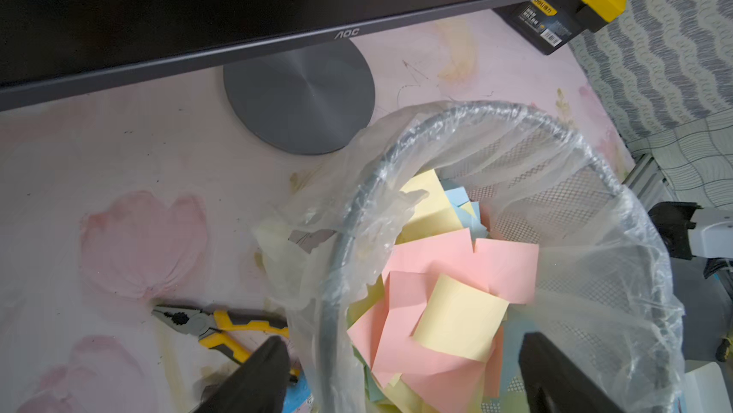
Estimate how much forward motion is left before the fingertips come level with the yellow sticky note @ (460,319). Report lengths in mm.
96 mm from the fingertips.
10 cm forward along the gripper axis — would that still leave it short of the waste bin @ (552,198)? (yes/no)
Yes
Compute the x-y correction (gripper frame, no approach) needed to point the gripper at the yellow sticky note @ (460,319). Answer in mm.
It's 43 mm to the right and 100 mm down in the gripper's frame.
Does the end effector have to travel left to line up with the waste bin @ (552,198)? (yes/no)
No
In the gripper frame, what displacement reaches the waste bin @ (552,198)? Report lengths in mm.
In the end effector's own frame, reaching the waste bin @ (552,198) takes a move of 120 mm to the right, 26 mm down and 145 mm forward.
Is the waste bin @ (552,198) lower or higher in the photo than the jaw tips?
In the photo, the waste bin @ (552,198) appears higher than the jaw tips.
